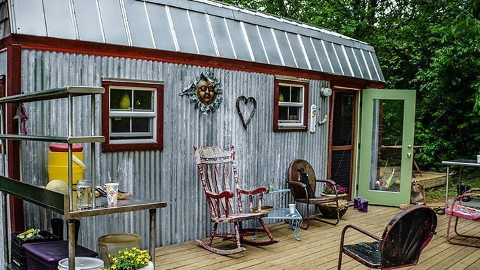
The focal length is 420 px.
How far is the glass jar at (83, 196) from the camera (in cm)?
308.8
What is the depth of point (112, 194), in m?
3.20
